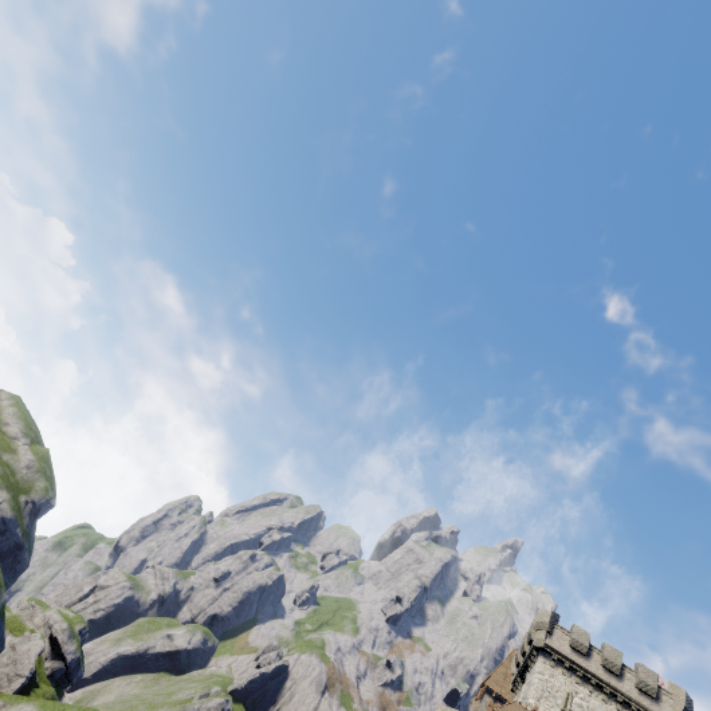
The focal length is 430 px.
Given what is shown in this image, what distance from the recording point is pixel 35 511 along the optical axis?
69.3 metres

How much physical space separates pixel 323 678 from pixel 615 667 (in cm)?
6427

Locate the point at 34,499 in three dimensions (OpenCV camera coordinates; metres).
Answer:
(-49.76, 22.02, 69.04)

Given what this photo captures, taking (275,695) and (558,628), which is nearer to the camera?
(558,628)

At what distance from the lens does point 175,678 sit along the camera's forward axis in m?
78.3

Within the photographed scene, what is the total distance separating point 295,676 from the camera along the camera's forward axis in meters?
82.3

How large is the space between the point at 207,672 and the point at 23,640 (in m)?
42.2

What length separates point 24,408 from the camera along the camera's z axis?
81352 millimetres

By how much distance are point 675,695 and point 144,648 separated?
80.2 meters

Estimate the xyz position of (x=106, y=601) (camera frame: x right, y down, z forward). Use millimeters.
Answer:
(-45460, 44685, 82277)

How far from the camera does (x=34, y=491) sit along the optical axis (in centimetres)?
6936

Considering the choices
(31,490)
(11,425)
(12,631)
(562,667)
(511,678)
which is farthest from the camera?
(11,425)

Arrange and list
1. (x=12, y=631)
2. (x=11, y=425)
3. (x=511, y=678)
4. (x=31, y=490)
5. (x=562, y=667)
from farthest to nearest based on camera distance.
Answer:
(x=11, y=425), (x=31, y=490), (x=12, y=631), (x=511, y=678), (x=562, y=667)

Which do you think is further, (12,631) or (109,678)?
(109,678)

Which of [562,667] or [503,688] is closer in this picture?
[562,667]

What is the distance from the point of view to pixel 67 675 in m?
53.7

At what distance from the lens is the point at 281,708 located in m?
78.2

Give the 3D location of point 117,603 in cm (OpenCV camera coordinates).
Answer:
(-4387, 4532, 8297)

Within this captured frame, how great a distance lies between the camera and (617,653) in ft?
120

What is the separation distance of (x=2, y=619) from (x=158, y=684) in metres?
41.8

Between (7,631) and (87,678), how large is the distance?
105 feet

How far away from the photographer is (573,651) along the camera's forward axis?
37159 millimetres

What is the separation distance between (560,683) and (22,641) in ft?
178
